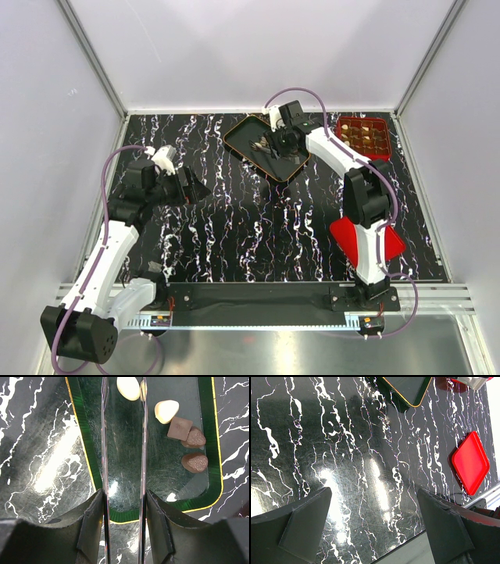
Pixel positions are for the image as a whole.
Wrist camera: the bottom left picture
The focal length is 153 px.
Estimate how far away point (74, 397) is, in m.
0.202
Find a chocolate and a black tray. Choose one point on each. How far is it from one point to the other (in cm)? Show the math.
Chocolate: pixel (166, 411), depth ≈ 20.2 cm
Black tray: pixel (212, 454), depth ≈ 21.6 cm
Gap in the image plane ≈ 9.0 cm
Depth gap = 21.6 − 20.2 = 1.4 cm
Total distance = √(gap in the image plane² + depth gap²) = √(9.0² + 1.4²) = 9.1 cm
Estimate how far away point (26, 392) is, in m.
0.218
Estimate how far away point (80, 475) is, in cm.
24.1
